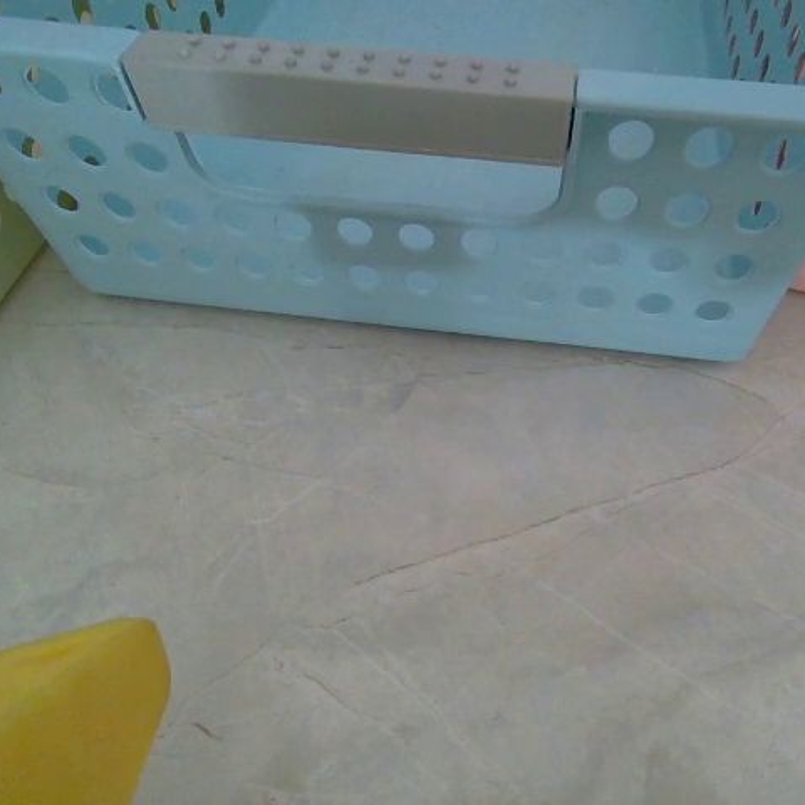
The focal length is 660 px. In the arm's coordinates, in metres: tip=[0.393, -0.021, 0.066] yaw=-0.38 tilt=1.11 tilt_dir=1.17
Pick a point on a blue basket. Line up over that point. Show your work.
Blue basket: at (735, 129)
Going straight down, the gripper lands at: (482, 727)
Offset right in the picture ≈ 0.041 m
Offset up in the picture ≈ 0.080 m
Picture right, in the arm's axes = (cos(yaw), sin(yaw)) = (cos(-0.38), sin(-0.38)) = (0.929, -0.371)
Picture up, in the arm's axes = (-sin(yaw), cos(yaw)) = (0.371, 0.929)
Move = offset right * picture right + offset up * picture up = 0.041 * (0.929, -0.371) + 0.080 * (0.371, 0.929) = (0.068, 0.059) m
Target = tip + move = (0.393, -0.021) + (0.068, 0.059) = (0.461, 0.038) m
Distance to move = sqrt(0.068^2 + 0.059^2) = 0.090 m
Lined up before moving (within 0.02 m)? 0.090 >= 0.02, so no
